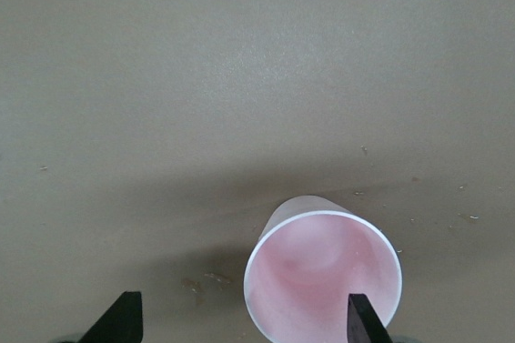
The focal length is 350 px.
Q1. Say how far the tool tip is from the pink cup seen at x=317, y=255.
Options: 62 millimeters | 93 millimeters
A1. 93 millimeters

